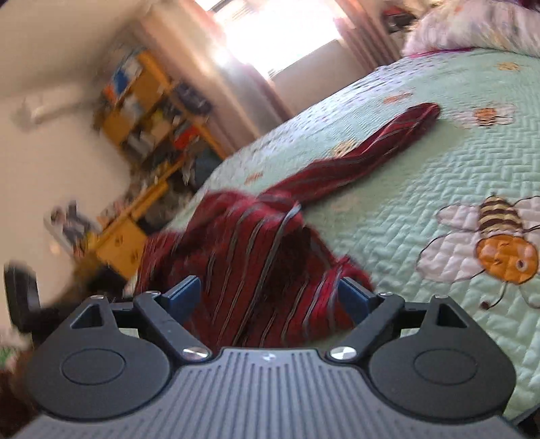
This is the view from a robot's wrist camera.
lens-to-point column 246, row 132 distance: 253.0cm
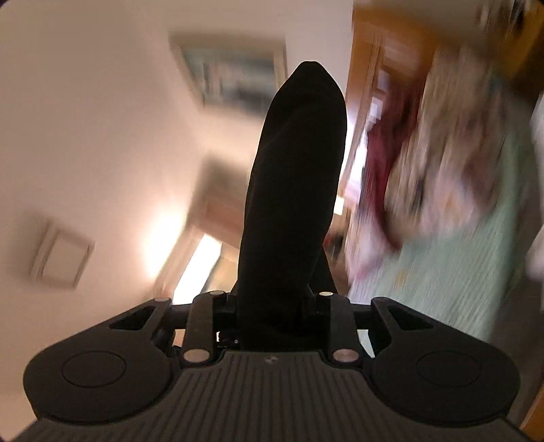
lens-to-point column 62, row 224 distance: 143.1cm
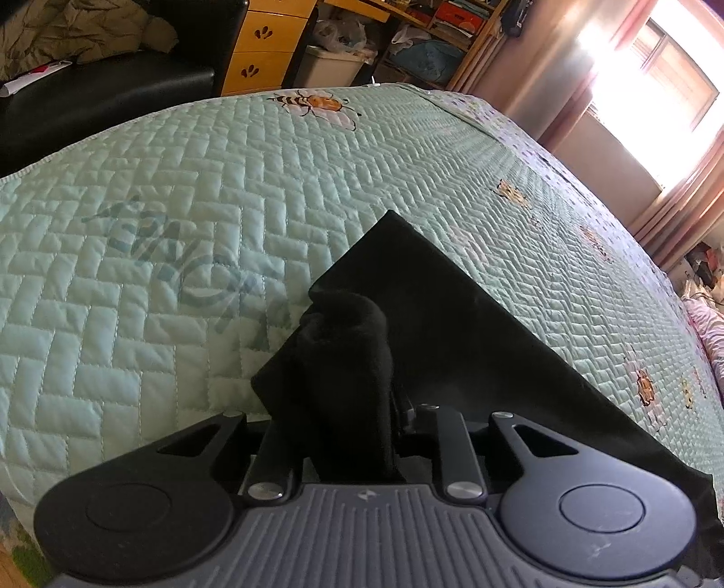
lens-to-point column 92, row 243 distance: 12.8cm
